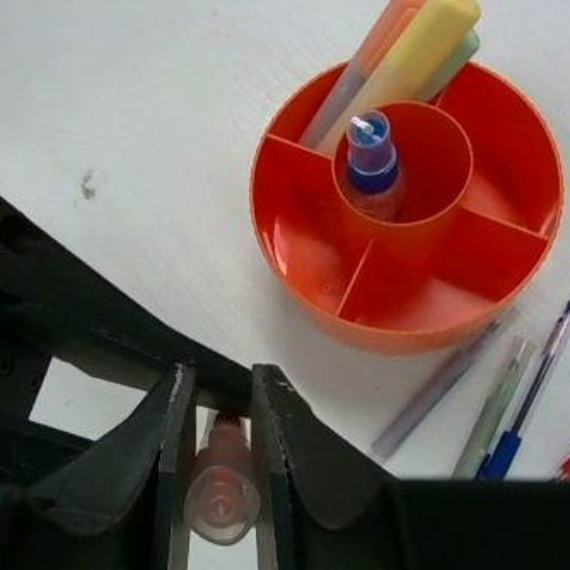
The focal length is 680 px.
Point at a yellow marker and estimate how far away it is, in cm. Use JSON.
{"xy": [449, 14], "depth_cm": 28.6}
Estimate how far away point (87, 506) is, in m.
0.07
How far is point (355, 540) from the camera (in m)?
0.04
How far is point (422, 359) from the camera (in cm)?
39.0
